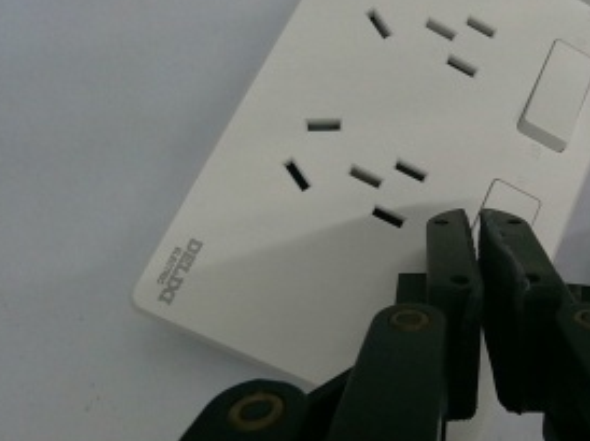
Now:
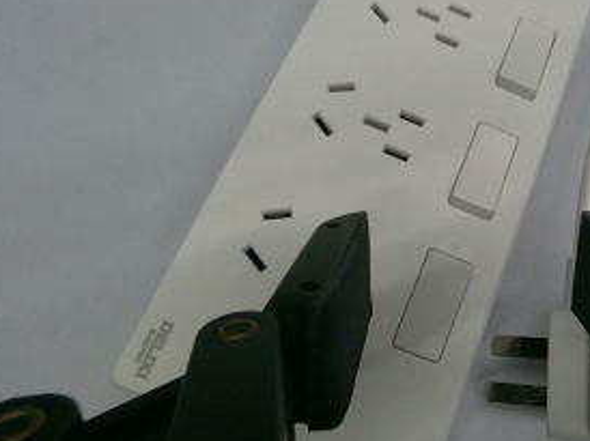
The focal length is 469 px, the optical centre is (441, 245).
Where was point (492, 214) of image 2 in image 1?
[564, 145]
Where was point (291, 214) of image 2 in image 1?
[340, 126]
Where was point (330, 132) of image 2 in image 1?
[386, 34]
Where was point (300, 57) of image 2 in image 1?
out of view
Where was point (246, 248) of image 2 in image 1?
[286, 162]
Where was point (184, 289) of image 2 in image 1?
[214, 204]
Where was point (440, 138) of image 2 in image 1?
[511, 53]
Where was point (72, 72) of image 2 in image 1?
out of view
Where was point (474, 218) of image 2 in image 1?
[545, 149]
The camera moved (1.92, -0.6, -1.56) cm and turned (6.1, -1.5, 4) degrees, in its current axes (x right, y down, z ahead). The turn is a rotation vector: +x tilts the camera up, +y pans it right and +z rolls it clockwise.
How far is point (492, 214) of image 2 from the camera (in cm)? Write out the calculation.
In image 1: (564, 145)
Lens distortion: small
Without the rotation = (564, 145) rotated by (-6.1, 1.5, -4) degrees = (569, 187)
Parallax in x = 569 - 492 = 77 px
Pixels from centre = 569 - 441 = 128 px
Depth = (focal length · move right - pixels from centre · move ahead) / parallax = (469 · 1.92 - 128 · (-1.56)) / 77 = (900.48 - (-199.68)) / 77 = 1100.16 / 77 = 14.3 cm
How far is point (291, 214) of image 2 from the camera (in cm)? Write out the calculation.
In image 1: (340, 126)
Lens distortion: small
Without the rotation = (340, 126) rotated by (-6.1, 1.5, -4) degrees = (349, 185)
Parallax in x = 349 - 291 = 58 px
Pixels from centre = 349 - 441 = -92 px
Depth = (focal length · move right - pixels from centre · move ahead) / parallax = (469 · 1.92 - (-92) · (-1.56)) / 58 = (900.48 - 143.52) / 58 = 756.96 / 58 = 13.1 cm
